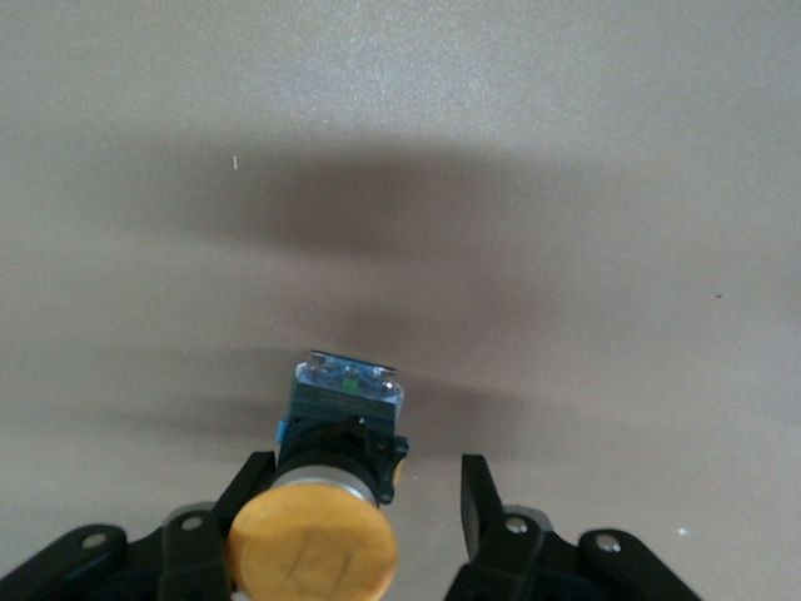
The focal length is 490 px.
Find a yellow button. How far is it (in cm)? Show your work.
Pixel: (304, 541)
Edges: (228, 542), (396, 542)
Apparent size = 396 − 228 = 168 px
Physical size ≈ 3.7 cm
Depth = focal length × physical size / apparent size = 490 × 3.7 / 168 = 10.8 cm
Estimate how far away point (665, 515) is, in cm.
20.2
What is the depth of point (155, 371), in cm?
17.7
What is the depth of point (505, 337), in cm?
17.6
